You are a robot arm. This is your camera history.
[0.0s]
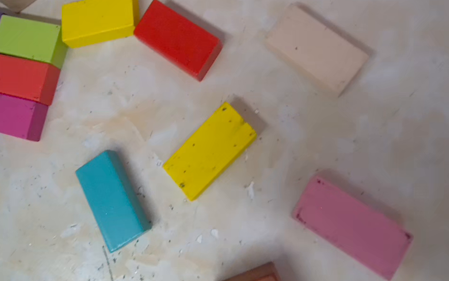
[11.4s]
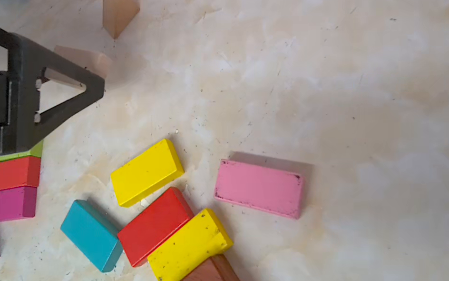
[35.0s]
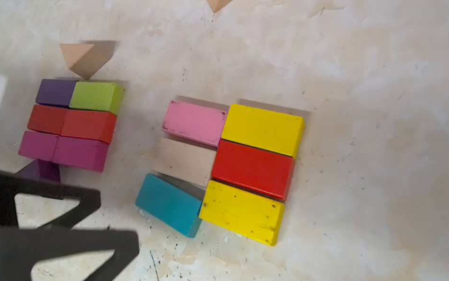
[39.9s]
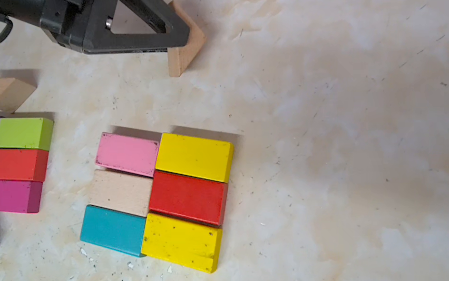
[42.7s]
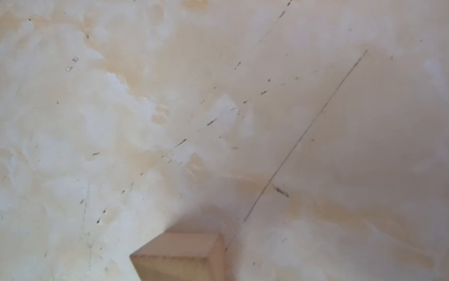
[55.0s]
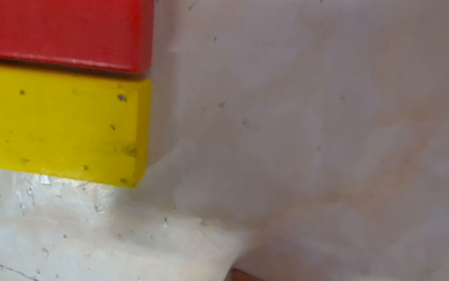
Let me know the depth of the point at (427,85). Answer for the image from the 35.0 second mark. Around 24.9 cm.
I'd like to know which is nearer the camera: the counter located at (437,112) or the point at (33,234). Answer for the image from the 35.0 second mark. The point at (33,234), by the look of it.
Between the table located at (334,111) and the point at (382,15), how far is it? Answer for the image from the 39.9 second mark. The distance is about 8.0 cm.
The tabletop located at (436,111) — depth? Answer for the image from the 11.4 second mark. Approximately 23.0 cm.
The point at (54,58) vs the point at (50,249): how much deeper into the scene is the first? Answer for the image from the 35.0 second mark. I'd say 24.8 cm.
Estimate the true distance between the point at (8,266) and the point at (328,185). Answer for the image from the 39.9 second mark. Roughly 30.7 cm.
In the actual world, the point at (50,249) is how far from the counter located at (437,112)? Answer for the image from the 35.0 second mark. My estimate is 26.0 cm.
